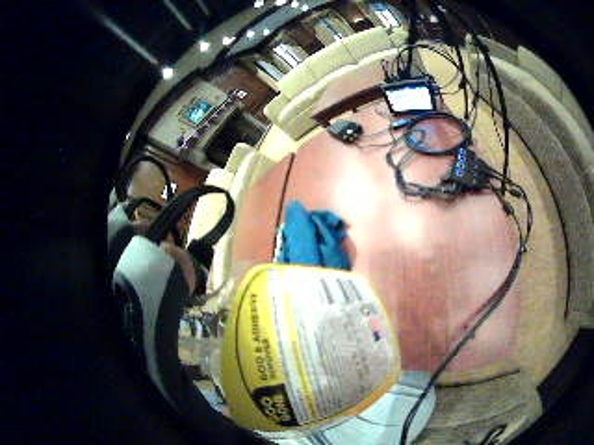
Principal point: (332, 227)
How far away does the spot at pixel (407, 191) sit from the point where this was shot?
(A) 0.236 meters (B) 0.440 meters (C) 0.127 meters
A
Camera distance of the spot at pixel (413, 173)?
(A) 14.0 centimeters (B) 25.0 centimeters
B
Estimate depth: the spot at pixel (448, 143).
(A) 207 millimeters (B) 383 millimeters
A
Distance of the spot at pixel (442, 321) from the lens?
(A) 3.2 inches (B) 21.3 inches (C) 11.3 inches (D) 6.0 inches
D
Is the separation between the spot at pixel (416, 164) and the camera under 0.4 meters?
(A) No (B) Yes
B
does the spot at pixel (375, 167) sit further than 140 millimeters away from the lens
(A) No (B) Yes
B
